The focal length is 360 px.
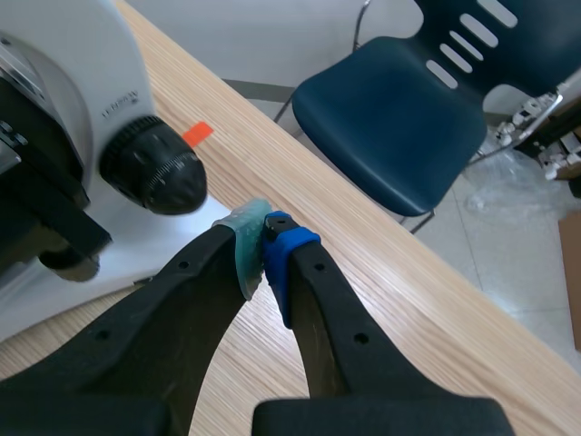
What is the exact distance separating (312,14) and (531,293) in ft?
4.202

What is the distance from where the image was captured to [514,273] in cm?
137.1

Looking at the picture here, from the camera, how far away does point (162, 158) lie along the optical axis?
0.213 m

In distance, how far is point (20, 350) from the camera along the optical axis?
27.8 cm

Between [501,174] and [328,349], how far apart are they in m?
1.646

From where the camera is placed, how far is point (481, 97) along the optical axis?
998mm

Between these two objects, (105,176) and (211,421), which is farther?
(211,421)

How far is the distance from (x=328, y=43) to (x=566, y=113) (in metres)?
0.976

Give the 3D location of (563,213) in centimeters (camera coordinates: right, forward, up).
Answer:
(120.2, 157.8, 1.1)

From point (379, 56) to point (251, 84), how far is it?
1.613ft

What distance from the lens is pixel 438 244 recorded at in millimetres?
1331

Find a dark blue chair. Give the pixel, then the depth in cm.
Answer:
(409, 99), 94.4 cm

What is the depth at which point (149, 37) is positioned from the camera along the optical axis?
0.430m

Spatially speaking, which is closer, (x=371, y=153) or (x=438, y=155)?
(x=371, y=153)

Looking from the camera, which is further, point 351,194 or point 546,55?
point 546,55

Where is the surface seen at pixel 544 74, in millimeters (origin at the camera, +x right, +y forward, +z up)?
(568, 803, 324)

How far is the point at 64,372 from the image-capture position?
5.6cm

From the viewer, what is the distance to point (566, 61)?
2.492 feet
